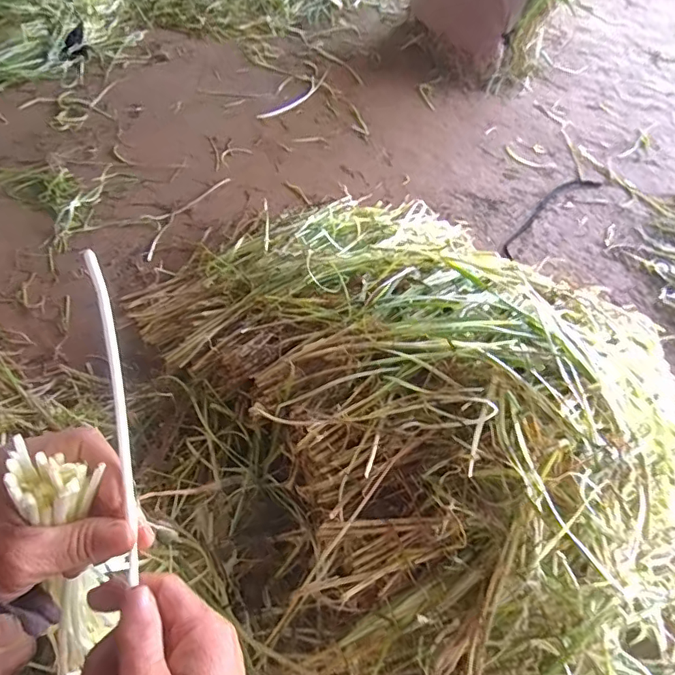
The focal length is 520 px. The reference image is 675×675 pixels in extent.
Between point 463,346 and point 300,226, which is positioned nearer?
point 463,346

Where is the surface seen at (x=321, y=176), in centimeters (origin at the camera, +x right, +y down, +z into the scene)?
(-4.8, -41.1, 135.7)

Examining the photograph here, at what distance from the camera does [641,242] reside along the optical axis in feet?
4.589

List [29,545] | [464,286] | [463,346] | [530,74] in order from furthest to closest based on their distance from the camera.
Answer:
[530,74]
[464,286]
[463,346]
[29,545]

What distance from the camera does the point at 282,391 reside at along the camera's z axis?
0.699m

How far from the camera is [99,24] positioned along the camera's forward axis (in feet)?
5.297

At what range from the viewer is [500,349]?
0.660m

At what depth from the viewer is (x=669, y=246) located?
1.387m

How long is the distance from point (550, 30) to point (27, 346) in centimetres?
205.3

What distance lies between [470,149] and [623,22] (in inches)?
49.68

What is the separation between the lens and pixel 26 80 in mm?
1417

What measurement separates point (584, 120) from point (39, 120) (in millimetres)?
1652

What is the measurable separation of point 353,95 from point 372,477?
1.388m

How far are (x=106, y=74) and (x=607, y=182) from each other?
1.466 metres

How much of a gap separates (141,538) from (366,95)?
5.419ft

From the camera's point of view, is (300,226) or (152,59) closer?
(300,226)

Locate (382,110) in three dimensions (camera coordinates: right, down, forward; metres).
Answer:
(0.125, -0.679, 1.620)

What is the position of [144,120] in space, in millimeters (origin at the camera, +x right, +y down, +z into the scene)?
(-544, -606, 1419)

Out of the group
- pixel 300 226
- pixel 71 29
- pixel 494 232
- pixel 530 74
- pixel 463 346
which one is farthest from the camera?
pixel 530 74

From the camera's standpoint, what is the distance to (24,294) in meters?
0.974

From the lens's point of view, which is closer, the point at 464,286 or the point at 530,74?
the point at 464,286

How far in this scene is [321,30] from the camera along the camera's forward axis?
1.854 meters

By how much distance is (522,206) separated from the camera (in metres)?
1.402
